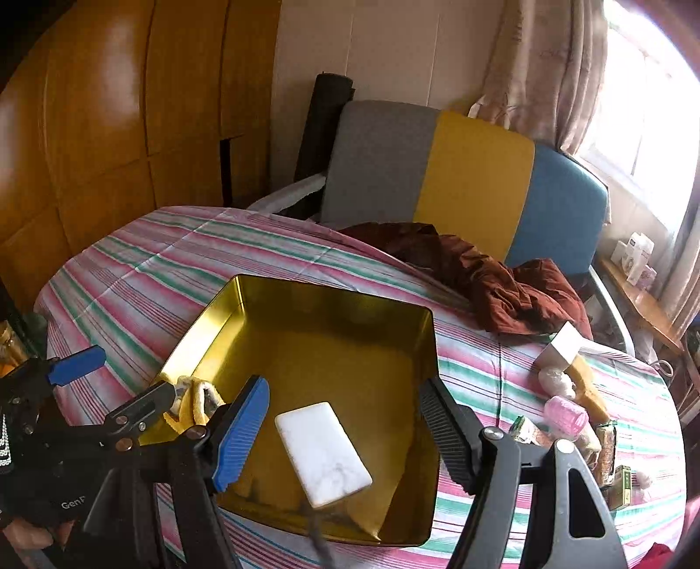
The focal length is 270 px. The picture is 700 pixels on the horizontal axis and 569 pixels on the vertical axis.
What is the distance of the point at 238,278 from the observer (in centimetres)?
36.3

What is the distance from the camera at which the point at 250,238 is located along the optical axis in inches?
21.61

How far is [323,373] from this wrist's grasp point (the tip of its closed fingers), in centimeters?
19.4

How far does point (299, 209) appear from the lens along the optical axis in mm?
1066

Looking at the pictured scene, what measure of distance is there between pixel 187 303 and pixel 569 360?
615 mm

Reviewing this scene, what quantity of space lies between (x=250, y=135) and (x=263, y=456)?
1401 millimetres

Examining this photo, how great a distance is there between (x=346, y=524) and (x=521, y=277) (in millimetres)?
735

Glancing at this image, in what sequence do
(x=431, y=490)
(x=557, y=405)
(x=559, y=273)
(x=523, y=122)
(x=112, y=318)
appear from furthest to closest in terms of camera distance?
1. (x=523, y=122)
2. (x=559, y=273)
3. (x=112, y=318)
4. (x=557, y=405)
5. (x=431, y=490)

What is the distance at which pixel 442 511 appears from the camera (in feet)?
0.633

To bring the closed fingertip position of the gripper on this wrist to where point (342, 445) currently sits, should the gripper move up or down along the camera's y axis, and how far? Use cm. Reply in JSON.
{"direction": "down", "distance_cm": 9.0}

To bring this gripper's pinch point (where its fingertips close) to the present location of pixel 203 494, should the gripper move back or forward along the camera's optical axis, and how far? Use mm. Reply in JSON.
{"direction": "back", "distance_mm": 81}

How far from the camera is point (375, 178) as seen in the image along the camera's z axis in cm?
93.5

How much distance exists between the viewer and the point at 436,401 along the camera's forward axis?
96mm

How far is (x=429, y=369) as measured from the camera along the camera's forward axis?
0.933 feet

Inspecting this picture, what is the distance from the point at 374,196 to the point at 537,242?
65.0 cm

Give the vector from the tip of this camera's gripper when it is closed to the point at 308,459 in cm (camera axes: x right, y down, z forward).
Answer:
(-3.2, 9.8, 7.9)

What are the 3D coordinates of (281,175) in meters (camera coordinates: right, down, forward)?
(-0.362, -0.753, 1.394)

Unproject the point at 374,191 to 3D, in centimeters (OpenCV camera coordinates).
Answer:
(11.8, -43.5, 95.8)

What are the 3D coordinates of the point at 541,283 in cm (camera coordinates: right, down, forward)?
(53.8, -6.0, 58.5)

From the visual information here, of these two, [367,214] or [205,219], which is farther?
[367,214]

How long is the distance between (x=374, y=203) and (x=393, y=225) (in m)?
0.320

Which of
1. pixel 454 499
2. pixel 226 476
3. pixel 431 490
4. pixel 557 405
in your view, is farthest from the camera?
pixel 557 405

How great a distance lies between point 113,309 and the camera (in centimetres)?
34.9

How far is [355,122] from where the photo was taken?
0.879 metres

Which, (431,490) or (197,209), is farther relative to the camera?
(197,209)

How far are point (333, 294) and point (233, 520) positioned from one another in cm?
29.7

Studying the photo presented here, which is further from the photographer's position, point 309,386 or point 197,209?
point 197,209
